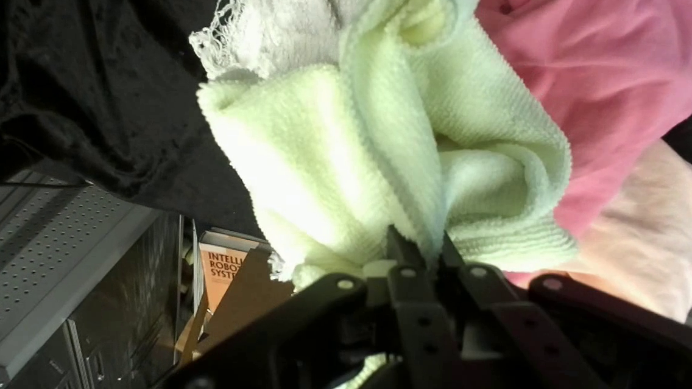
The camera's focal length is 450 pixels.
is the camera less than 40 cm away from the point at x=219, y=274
No.
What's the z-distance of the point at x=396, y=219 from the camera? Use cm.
Close to 15.2 cm.
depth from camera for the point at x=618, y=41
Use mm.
200 mm.
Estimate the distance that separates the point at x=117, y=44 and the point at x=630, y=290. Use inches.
Roughly 16.0 in.
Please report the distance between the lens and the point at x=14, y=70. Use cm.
It's about 39.0 cm away.
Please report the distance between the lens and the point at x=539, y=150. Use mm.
Around 167 mm.
